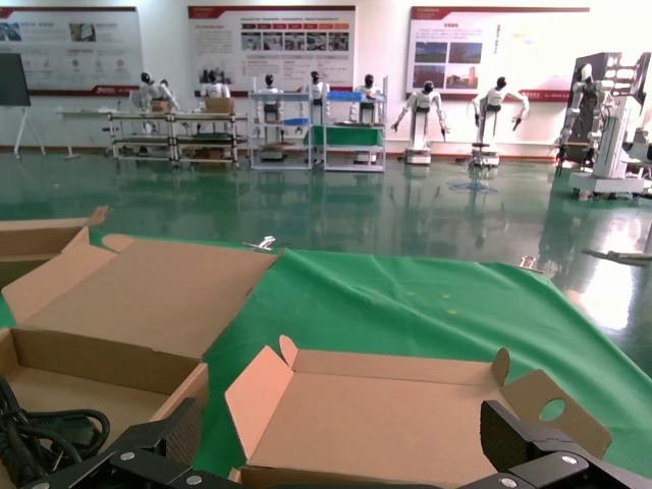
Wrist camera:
From where this photo was taken, how far away is the spot at pixel column 279, row 34?
5.48 m.
What is the depth value of the spot at pixel column 458, row 118?
5.34 m.
What margin of depth does the spot at pixel column 607, row 202 have over the spot at pixel column 499, row 379?
3.77 m.
